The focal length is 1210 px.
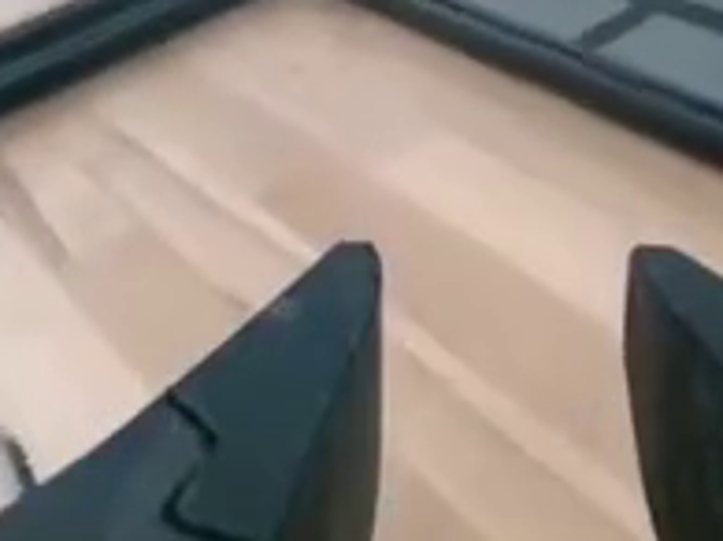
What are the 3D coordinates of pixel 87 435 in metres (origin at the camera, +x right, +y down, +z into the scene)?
(-0.102, 0.060, 0.465)

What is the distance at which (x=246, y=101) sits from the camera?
25.35 inches

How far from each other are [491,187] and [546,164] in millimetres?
28

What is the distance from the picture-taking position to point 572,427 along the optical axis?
0.417 m

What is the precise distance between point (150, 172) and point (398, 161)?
0.130 m

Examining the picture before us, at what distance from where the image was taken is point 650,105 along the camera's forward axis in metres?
0.538

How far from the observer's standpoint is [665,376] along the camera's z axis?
0.305 ft

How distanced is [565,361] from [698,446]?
14.17 inches

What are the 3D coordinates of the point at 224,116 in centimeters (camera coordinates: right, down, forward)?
(-7.2, -8.2, 63.8)

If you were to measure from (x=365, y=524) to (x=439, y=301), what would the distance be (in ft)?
1.269

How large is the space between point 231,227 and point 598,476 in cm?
22.3

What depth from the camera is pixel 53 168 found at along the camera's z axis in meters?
0.631

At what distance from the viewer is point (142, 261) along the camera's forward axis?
21.55 inches

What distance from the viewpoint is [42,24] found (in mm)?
749

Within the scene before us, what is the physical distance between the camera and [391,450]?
42.7 cm

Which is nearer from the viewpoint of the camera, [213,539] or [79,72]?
[213,539]

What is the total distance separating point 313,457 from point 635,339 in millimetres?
42

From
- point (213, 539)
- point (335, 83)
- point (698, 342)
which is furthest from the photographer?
point (335, 83)

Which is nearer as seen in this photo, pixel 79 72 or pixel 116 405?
pixel 116 405

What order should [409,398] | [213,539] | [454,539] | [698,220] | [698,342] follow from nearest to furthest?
1. [213,539]
2. [698,342]
3. [454,539]
4. [409,398]
5. [698,220]

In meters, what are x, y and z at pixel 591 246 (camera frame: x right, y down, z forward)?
(0.093, -0.010, 0.489)

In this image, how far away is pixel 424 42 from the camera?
25.87 inches

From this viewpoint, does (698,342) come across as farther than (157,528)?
Yes
